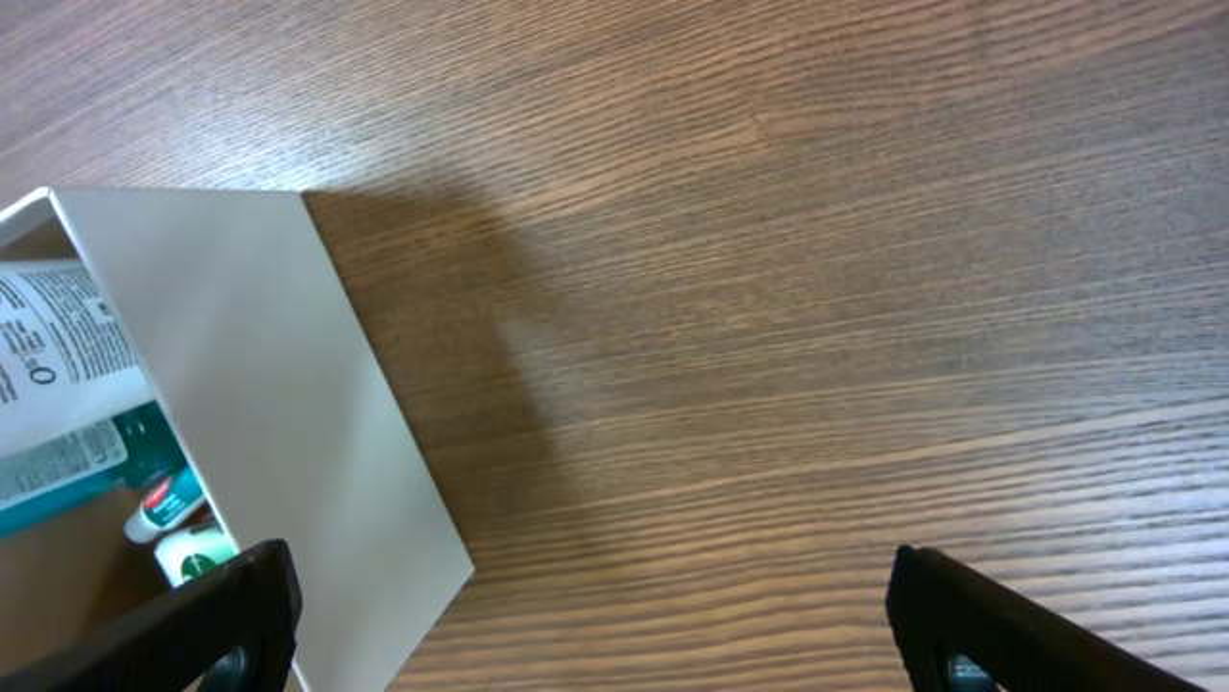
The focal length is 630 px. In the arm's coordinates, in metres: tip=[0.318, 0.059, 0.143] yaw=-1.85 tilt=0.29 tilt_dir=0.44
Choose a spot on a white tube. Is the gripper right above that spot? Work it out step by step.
White tube: pixel (73, 383)
Where the gripper would land: (688, 353)
Offset right in the picture: about -0.174 m
Offset up in the picture: about 0.003 m
Picture right, in the arm's axes = (cos(yaw), sin(yaw)) = (cos(-1.85), sin(-1.85)) = (-0.276, -0.961)
Picture up, in the arm's axes = (-sin(yaw), cos(yaw)) = (0.961, -0.276)
Move = offset right * picture right + offset up * picture up = -0.174 * (-0.276, -0.961) + 0.003 * (0.961, -0.276) = (0.051, 0.166) m
Goal = tip + move = (0.318, 0.059) + (0.051, 0.166) = (0.369, 0.225) m
Length of the move = sqrt(0.051^2 + 0.166^2) = 0.174 m
Lined up (within 0.02 m)? 0.174 >= 0.02, so no
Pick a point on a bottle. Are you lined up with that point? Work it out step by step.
Bottle: pixel (121, 452)
Where the gripper would land: (688, 353)
Offset right in the picture: about -0.232 m
Offset up in the picture: about -0.046 m
Picture right, in the arm's axes = (cos(yaw), sin(yaw)) = (cos(-1.85), sin(-1.85)) = (-0.276, -0.961)
Picture up, in the arm's axes = (-sin(yaw), cos(yaw)) = (0.961, -0.276)
Move = offset right * picture right + offset up * picture up = -0.232 * (-0.276, -0.961) + (-0.046) * (0.961, -0.276) = (0.020, 0.236) m
Goal = tip + move = (0.318, 0.059) + (0.020, 0.236) = (0.338, 0.295) m
Length of the move = sqrt(0.020^2 + 0.236^2) = 0.237 m
Lined up (within 0.02 m)? 0.237 >= 0.02, so no
